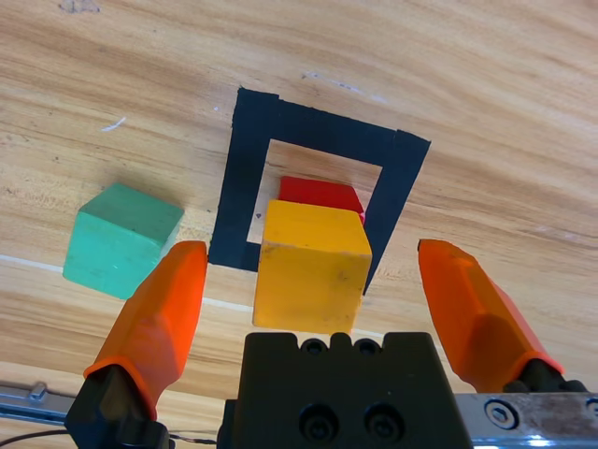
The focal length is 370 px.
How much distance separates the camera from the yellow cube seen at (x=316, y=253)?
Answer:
5.2 inches, roughly.
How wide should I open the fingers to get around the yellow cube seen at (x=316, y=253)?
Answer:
1.5 inches, roughly.
